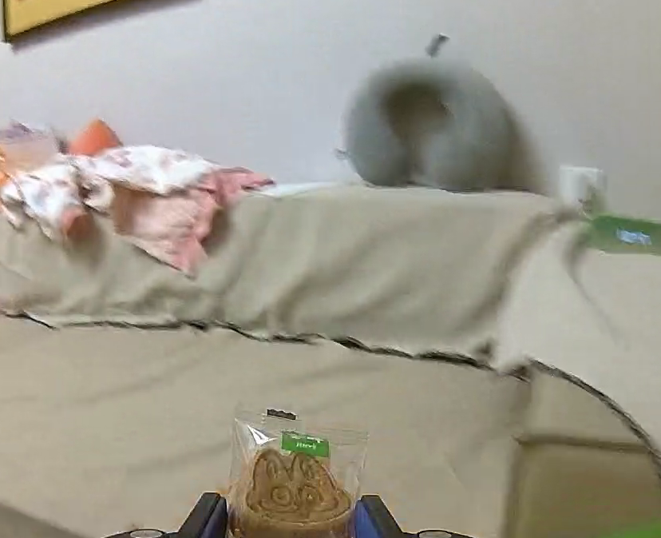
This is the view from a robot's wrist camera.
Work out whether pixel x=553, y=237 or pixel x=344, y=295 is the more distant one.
Pixel x=344, y=295
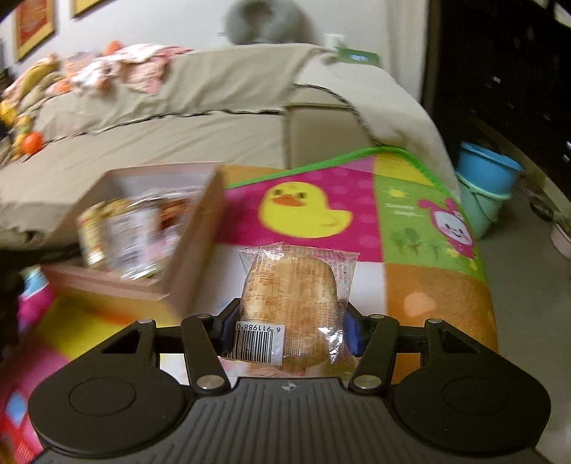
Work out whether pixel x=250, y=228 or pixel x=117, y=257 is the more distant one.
Pixel x=250, y=228
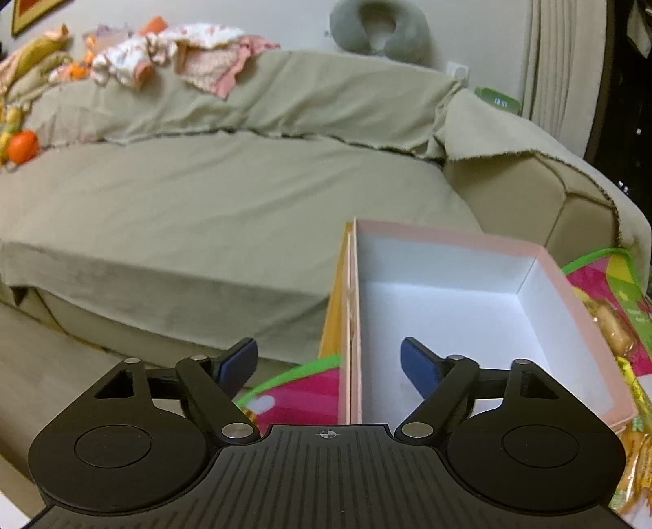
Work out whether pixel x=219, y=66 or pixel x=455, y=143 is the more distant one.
Pixel x=219, y=66
